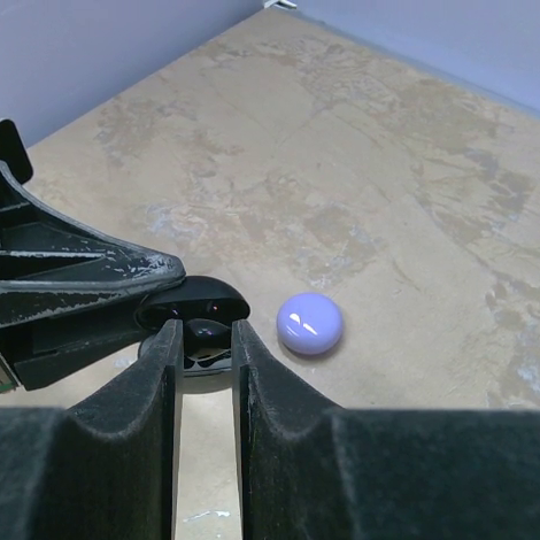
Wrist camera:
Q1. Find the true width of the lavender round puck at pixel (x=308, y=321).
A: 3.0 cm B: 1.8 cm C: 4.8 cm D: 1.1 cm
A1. C

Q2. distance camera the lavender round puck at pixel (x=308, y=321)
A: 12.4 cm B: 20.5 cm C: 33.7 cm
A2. C

